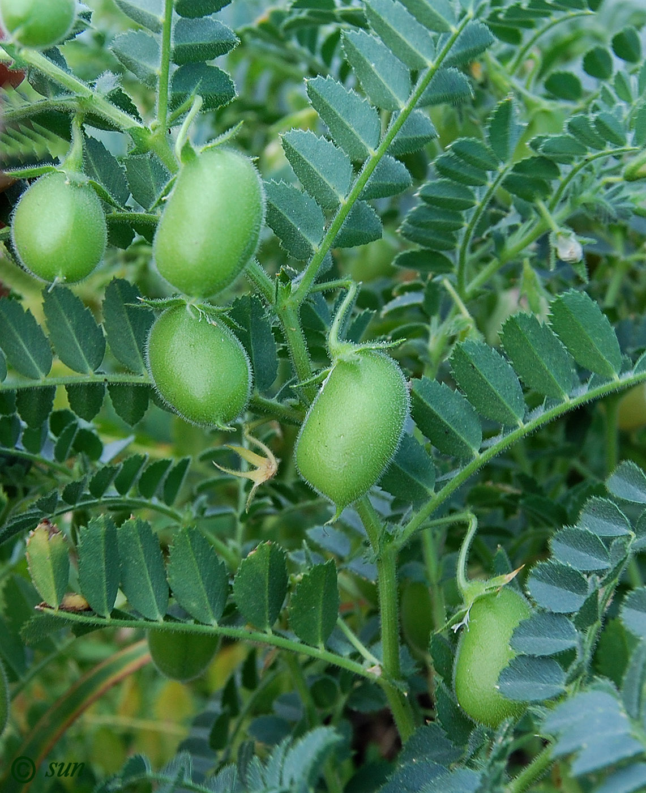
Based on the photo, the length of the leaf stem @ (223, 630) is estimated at 5 cm.
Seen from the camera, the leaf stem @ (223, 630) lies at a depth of 19 cm.
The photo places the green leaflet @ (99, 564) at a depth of 19 cm.
